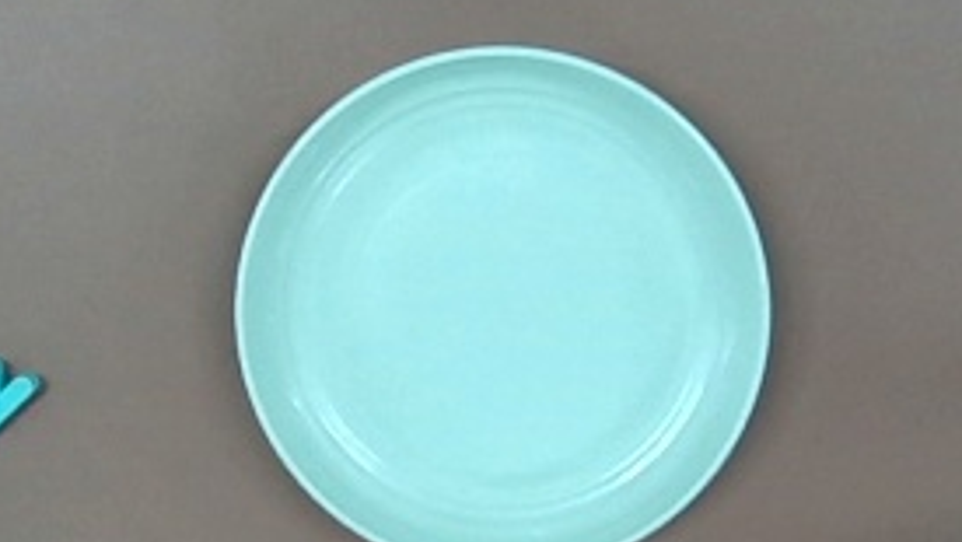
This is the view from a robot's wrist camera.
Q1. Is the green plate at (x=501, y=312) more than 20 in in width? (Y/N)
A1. N

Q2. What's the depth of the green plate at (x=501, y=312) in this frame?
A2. The green plate at (x=501, y=312) sits about 20.6 in away.

